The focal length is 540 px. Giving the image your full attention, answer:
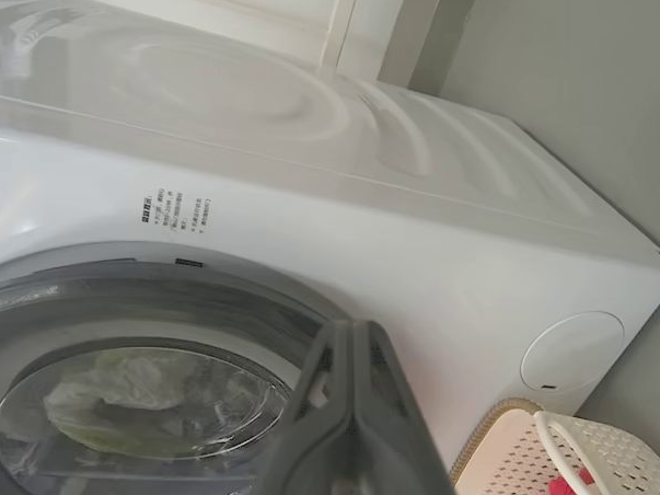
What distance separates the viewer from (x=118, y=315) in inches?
14.56

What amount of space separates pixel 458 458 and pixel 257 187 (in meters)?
0.36

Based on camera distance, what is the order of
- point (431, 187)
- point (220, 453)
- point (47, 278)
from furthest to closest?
point (220, 453), point (431, 187), point (47, 278)

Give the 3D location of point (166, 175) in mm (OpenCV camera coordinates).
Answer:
(-107, -47, 353)

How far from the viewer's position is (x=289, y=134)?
1.525 feet

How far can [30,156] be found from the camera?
33.5 cm

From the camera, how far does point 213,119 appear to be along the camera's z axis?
0.44 meters

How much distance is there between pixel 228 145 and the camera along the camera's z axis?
40.8 centimetres

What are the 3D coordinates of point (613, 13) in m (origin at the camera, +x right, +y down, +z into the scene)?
(0.328, -0.270, 0.607)

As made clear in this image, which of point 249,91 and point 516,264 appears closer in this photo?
point 516,264

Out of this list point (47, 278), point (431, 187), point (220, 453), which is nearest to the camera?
point (47, 278)

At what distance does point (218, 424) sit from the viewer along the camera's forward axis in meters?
0.52

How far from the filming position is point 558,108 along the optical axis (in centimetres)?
67.2

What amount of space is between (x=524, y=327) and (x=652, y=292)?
113 millimetres

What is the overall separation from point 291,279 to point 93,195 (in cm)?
14.7

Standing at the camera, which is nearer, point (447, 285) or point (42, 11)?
point (447, 285)

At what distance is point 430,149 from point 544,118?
0.827 feet

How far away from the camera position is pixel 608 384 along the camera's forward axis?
20.54 inches

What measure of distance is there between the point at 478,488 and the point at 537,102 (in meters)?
0.50

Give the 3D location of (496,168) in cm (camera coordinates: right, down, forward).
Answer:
(17.4, -8.2, 55.6)

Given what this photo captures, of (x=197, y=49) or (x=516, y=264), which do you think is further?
(x=197, y=49)

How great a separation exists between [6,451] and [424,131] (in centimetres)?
51.4

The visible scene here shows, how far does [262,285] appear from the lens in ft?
1.28
